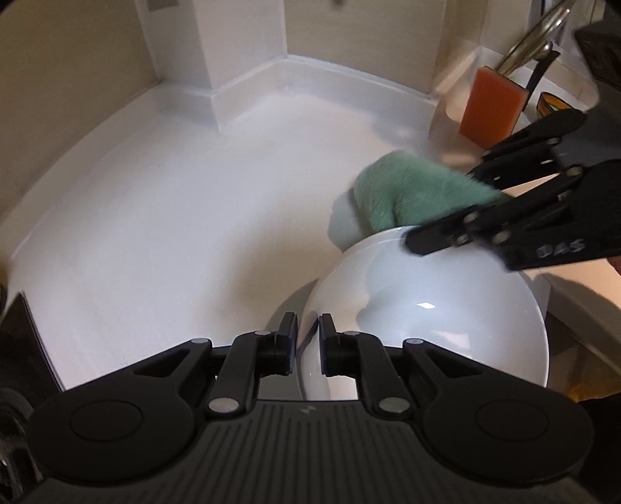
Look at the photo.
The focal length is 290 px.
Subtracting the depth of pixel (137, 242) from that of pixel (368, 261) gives -100mm.
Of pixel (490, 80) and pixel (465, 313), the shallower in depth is pixel (465, 313).
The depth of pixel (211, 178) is 339mm.
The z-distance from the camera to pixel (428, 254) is 189mm.
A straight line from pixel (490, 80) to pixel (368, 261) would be 314mm long.
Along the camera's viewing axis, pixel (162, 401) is 56mm out.
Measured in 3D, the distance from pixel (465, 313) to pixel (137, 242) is 337mm.
